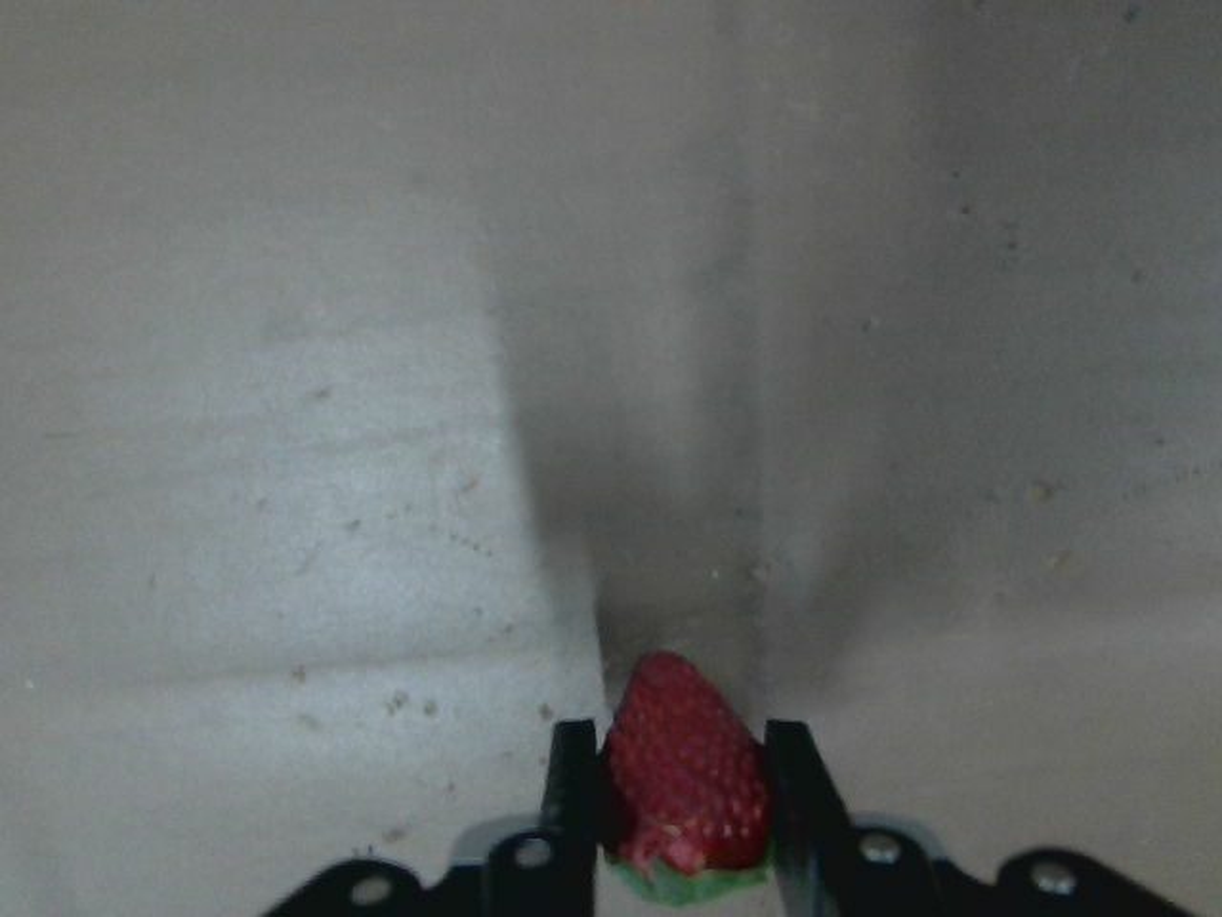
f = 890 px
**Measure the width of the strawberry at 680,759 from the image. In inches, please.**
Close to 1 inch.

